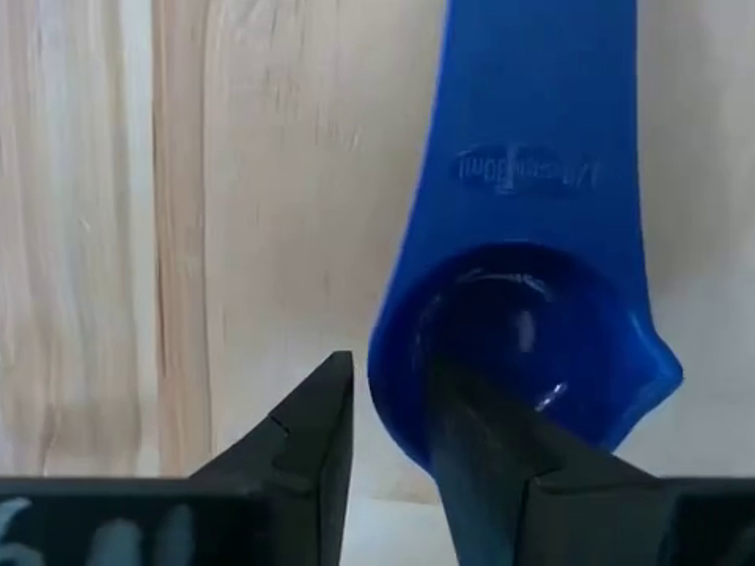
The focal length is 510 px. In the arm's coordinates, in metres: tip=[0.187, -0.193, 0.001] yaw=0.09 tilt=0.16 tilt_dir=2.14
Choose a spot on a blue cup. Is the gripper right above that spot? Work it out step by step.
Blue cup: pixel (522, 299)
Spot straight below the gripper: (393, 376)
Offset right in the picture ≈ 0.027 m
Offset up in the picture ≈ 0.017 m
Picture right, in the arm's axes = (cos(yaw), sin(yaw)) = (cos(0.09), sin(0.09)) = (0.996, 0.090)
Picture up, in the arm's axes = (-sin(yaw), cos(yaw)) = (-0.090, 0.996)
Move = offset right * picture right + offset up * picture up = 0.027 * (0.996, 0.090) + 0.017 * (-0.090, 0.996) = (0.025, 0.019) m
Goal = tip + move = (0.187, -0.193) + (0.025, 0.019) = (0.212, -0.174) m
Distance to move = sqrt(0.025^2 + 0.019^2) = 0.031 m
Lined up (within 0.02 m)? 0.031 >= 0.02, so no
